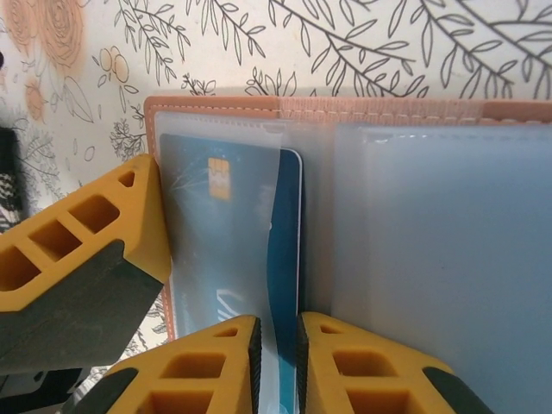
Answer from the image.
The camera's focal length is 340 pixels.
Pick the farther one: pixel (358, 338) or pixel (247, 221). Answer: pixel (247, 221)
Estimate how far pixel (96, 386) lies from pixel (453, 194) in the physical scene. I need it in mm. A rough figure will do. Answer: 72
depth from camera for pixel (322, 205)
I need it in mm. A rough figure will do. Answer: 81
